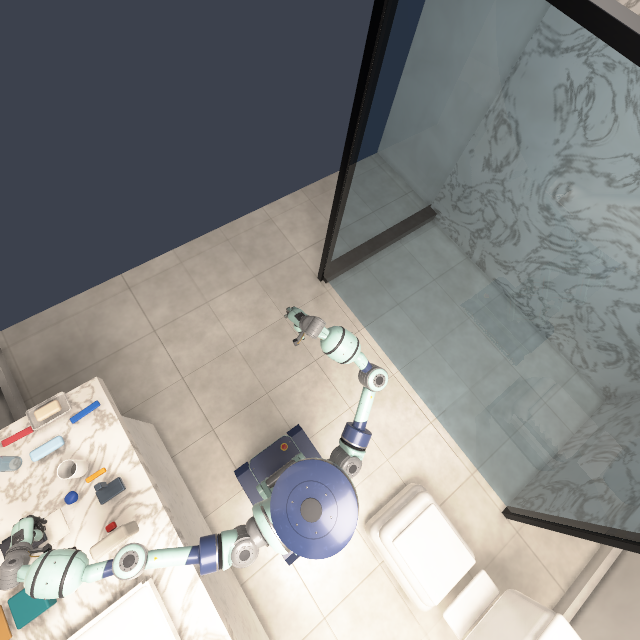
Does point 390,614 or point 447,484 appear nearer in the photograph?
point 390,614

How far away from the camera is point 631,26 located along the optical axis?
0.720m

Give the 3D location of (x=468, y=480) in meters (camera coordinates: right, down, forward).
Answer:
(1.082, 1.169, 2.443)

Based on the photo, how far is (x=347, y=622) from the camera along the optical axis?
205.2 cm

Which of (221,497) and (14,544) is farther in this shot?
(221,497)

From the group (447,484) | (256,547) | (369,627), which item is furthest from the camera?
(447,484)

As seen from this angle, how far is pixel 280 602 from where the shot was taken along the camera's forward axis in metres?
2.054

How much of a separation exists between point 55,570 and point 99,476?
1.639 feet

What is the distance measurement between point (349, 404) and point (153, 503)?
1477 millimetres

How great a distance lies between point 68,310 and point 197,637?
2.363 meters

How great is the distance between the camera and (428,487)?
7.857ft

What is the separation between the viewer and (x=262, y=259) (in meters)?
2.956

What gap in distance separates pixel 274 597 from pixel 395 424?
52.63 inches

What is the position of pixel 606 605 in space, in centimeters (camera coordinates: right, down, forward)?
(175.6, 175.0, 205.5)

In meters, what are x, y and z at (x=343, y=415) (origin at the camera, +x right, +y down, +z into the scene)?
(0.177, 0.718, 2.521)

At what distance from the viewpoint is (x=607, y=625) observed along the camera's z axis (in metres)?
1.952

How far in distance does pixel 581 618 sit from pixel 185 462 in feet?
8.861

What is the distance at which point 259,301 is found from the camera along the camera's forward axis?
280.0 centimetres

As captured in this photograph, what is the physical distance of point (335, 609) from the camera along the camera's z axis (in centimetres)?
207.0

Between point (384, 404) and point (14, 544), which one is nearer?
point (14, 544)

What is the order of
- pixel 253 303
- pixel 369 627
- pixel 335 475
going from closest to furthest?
pixel 335 475 < pixel 369 627 < pixel 253 303

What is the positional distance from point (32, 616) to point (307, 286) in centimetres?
236.1

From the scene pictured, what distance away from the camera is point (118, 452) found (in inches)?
57.94
